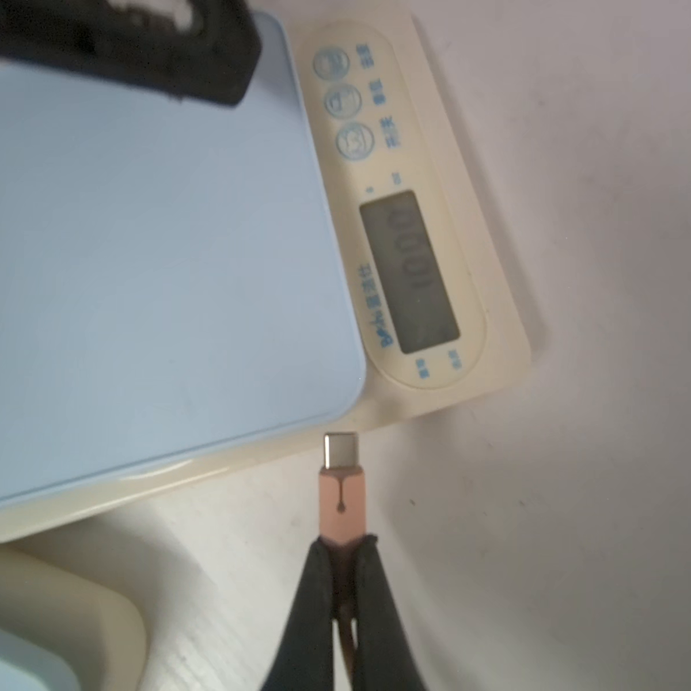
> Is the dark display narrow enough for fingers limited to a 4 centimetres opening?
Yes
> To move the scale at pixel (x=447, y=346) onto the spot where the dark display at pixel (x=404, y=257) is, which way and how far in camera left/right, up/down and forward/back? I need it in centimeters. Round it. Positive means right and up and forward.
(-1, 3, 1)
